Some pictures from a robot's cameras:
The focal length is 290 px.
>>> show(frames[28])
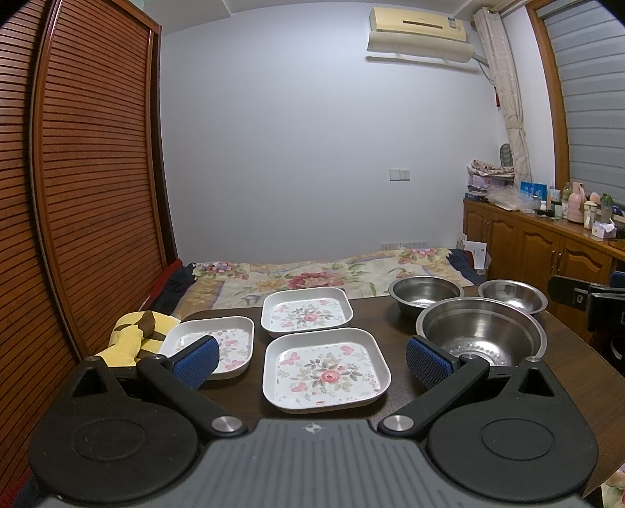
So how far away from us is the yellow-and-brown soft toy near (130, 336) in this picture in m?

0.54

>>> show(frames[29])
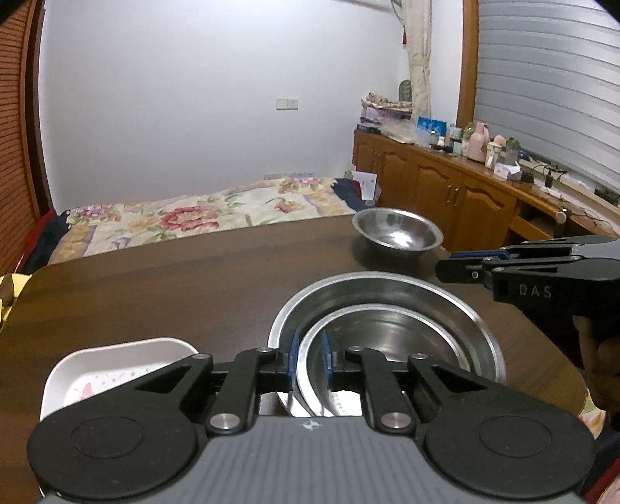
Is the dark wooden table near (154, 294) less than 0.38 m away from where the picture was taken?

yep

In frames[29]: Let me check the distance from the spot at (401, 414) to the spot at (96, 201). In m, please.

2.43

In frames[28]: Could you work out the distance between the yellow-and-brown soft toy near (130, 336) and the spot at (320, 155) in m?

1.93

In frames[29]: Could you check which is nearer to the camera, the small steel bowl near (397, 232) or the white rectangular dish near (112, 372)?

white rectangular dish

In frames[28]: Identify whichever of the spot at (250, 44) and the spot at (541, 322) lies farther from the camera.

spot at (250, 44)

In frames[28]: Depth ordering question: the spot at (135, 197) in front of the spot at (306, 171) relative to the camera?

yep

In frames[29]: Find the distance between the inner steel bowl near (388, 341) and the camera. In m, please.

0.21

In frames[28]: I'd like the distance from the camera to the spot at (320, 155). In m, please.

2.11

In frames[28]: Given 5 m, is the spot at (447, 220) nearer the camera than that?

yep

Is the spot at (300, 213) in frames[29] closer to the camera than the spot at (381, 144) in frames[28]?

yep

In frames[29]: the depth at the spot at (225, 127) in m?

1.93

